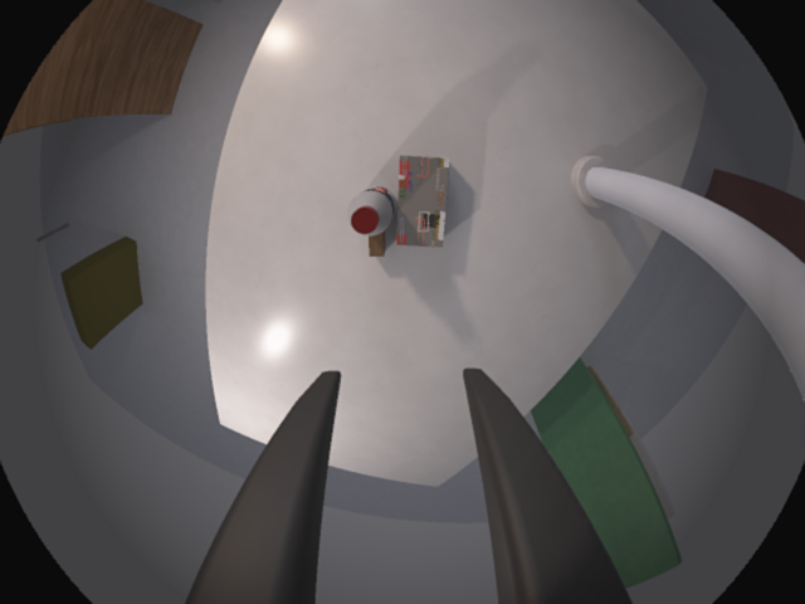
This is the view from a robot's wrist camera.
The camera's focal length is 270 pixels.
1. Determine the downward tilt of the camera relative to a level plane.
61°.
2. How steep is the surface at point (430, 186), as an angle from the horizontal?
0°.
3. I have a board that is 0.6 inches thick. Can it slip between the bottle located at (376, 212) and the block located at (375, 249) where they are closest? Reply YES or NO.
NO.
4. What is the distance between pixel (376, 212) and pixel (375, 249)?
4.7 inches.
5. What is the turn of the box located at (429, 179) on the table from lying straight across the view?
88°.
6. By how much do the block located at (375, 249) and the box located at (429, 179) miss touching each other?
0.8 inches.
